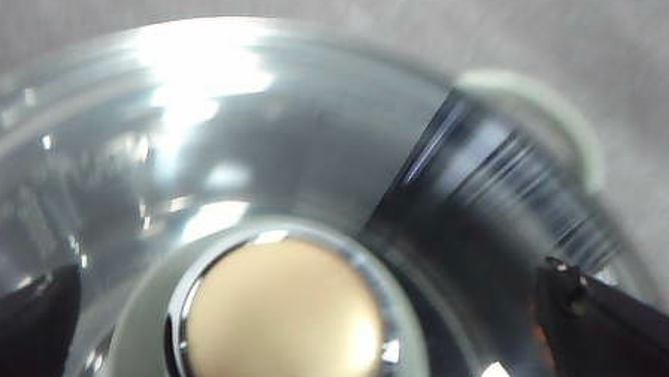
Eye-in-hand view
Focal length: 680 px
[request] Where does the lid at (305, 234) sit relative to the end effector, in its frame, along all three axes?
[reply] left 0.1 centimeters, up 0.1 centimeters, forward 1.8 centimeters
